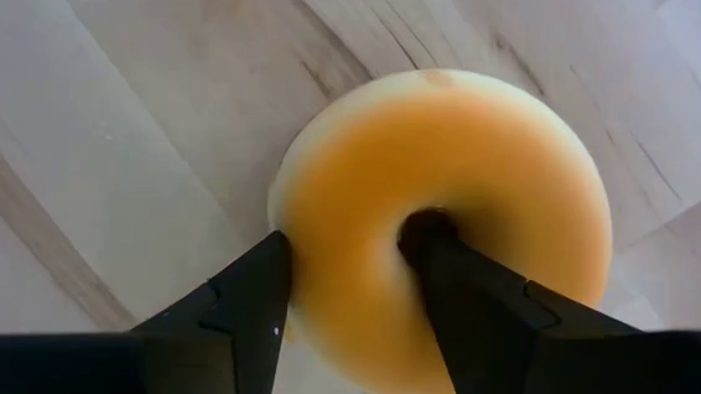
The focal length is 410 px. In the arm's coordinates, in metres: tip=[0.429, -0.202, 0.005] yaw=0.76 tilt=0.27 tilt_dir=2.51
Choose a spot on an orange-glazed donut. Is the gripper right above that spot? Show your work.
Orange-glazed donut: at (451, 212)
Going straight down, the gripper lands at: (363, 251)
Error right in the picture ≈ 0.019 m
Error up in the picture ≈ 0.013 m
Picture right, in the arm's axes = (cos(yaw), sin(yaw)) = (cos(0.76), sin(0.76)) = (0.725, 0.689)
Picture up, in the arm's axes = (-sin(yaw), cos(yaw)) = (-0.689, 0.725)
Move = error right × picture right + error up × picture up = 0.019 × (0.725, 0.689) + 0.013 × (-0.689, 0.725) = (0.005, 0.023) m
New position = tip + move = (0.429, -0.202) + (0.005, 0.023) = (0.434, -0.179) m
Length of the move = √(0.005² + 0.023²) = 0.024 m
Lined up (within 0.02 m)? 0.024 ≥ 0.02, so no
